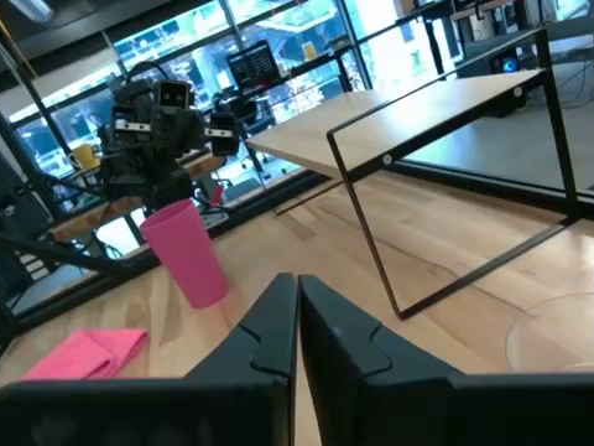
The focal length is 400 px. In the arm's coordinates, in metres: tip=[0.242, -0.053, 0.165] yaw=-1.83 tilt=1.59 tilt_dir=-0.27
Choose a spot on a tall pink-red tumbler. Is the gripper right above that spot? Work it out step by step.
Tall pink-red tumbler: pixel (173, 228)
Spot straight below the gripper: below the picture
Gap right in the picture ≈ -0.156 m
Gap up in the picture ≈ 0.363 m
Picture right, in the arm's axes = (cos(yaw), sin(yaw)) = (cos(-1.83), sin(-1.83)) = (-0.256, -0.967)
Picture up, in the arm's axes = (-sin(yaw), cos(yaw)) = (0.967, -0.256)
Move = gap right × picture right + gap up × picture up = -0.156 × (-0.256, -0.967) + 0.363 × (0.967, -0.256) = (0.391, 0.058) m
Goal = tip + move = (0.242, -0.053) + (0.391, 0.058) = (0.633, 0.005) m
Length of the move = √(0.391² + 0.058²) = 0.395 m
Lined up (within 0.02 m)? 0.395 ≥ 0.02, so no
